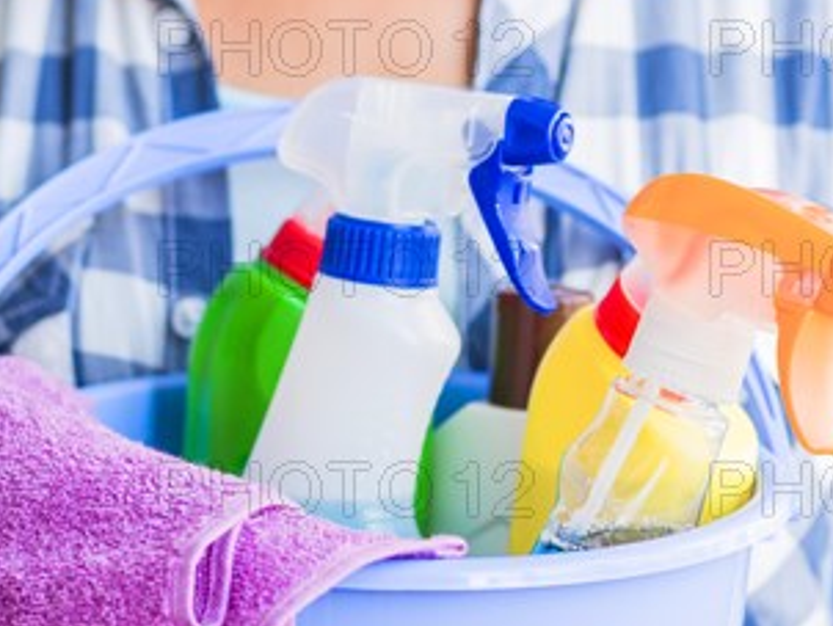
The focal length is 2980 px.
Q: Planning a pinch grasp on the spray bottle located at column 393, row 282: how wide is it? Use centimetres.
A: 6.0 centimetres
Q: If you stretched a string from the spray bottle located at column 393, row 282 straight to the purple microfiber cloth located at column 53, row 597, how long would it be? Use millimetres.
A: 136 millimetres
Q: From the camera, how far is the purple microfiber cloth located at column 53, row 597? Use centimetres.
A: 71.0 centimetres
